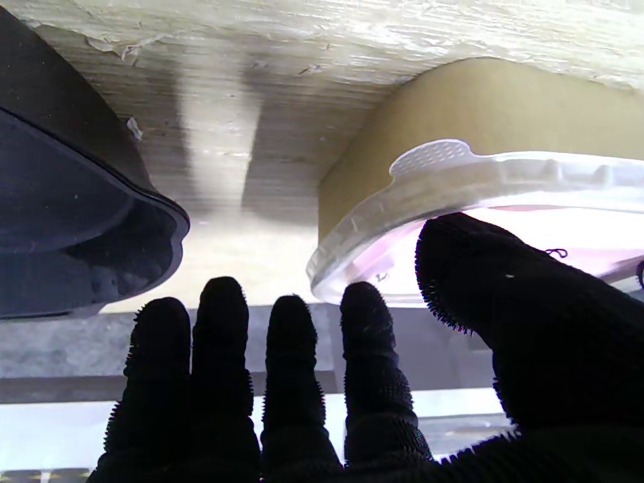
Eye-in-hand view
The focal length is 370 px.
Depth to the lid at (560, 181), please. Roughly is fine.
0.09 m

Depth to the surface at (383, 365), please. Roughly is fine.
0.13 m

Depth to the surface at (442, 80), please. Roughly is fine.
0.10 m

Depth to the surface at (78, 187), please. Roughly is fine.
0.14 m

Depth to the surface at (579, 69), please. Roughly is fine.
0.11 m

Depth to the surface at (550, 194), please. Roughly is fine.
0.08 m

